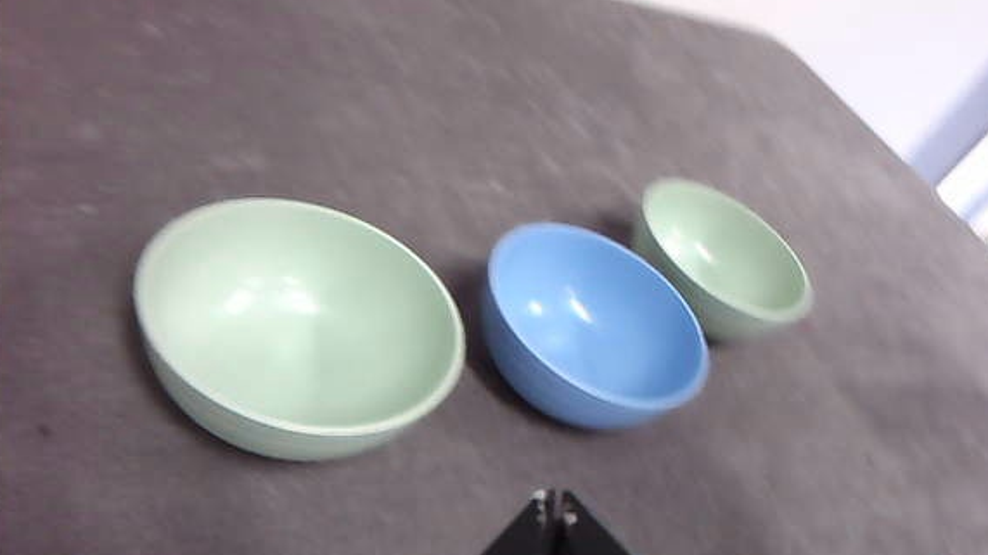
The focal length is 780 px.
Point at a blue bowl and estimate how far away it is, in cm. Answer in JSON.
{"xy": [599, 324], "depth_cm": 50.1}
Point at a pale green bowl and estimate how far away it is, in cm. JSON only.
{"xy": [298, 324], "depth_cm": 40.1}
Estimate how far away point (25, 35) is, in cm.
45.9
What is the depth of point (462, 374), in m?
0.44
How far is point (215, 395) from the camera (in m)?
0.29
